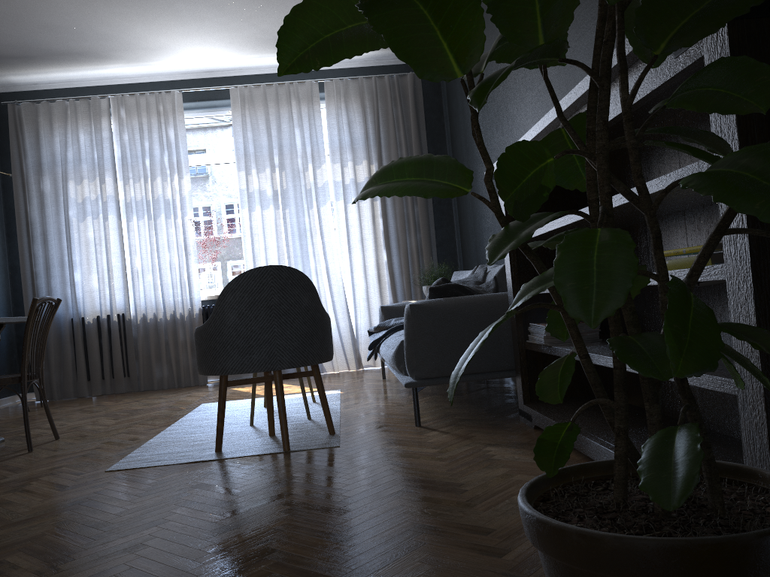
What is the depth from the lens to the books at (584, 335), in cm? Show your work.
Edge pixels: (527, 334), (598, 336)
Physical size across the line of sight: about 29.9 cm
Size in pixels = sqrt((598 - 527)^2 + (336 - 334)^2) = 71 px
Focal length: about 670 px
Distance from the camera = focal length * physical size / size in pixels = 670 * 29.9 / 71 = 282.2 cm
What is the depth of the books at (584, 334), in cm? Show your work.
Edge pixels: (528, 334), (599, 335)
Physical size across the line of sight: about 29.6 cm
Size in pixels = sqrt((599 - 528)^2 + (335 - 334)^2) = 71 px
Distance from the camera = focal length * physical size / size in pixels = 670 * 29.6 / 71 = 279.3 cm
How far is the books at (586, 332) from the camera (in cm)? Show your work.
Edge pixels: (529, 332), (598, 334)
Physical size across the line of sight: about 29.0 cm
Size in pixels = sqrt((598 - 529)^2 + (334 - 332)^2) = 69 px
Distance from the camera = focal length * physical size / size in pixels = 670 * 29.0 / 69 = 281.6 cm
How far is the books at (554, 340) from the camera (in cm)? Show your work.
Edge pixels: (527, 337), (599, 339)
Physical size across the line of sight: about 30.0 cm
Size in pixels = sqrt((599 - 527)^2 + (339 - 337)^2) = 72 px
Distance from the camera = focal length * physical size / size in pixels = 670 * 30.0 / 72 = 279.2 cm
